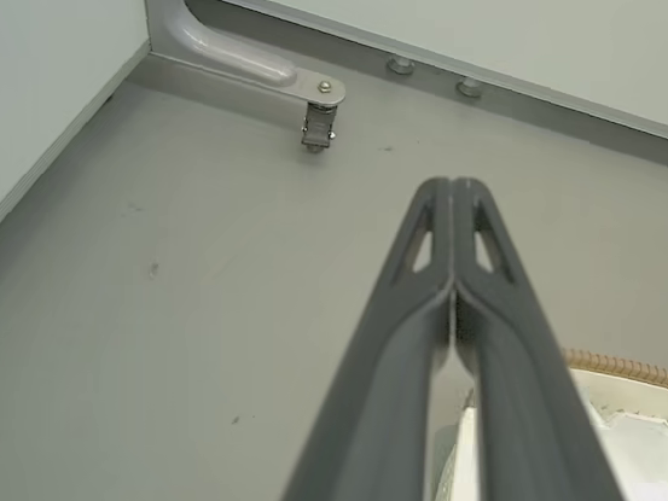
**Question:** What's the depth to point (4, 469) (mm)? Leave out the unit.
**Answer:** 476

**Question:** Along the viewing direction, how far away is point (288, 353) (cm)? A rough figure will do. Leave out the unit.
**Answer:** 55

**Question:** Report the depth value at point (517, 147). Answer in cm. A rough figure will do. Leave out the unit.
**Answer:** 73

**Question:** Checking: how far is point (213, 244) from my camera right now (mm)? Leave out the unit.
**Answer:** 597

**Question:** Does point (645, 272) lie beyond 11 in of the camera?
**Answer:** yes

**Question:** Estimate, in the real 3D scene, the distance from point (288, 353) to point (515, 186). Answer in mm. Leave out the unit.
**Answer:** 336

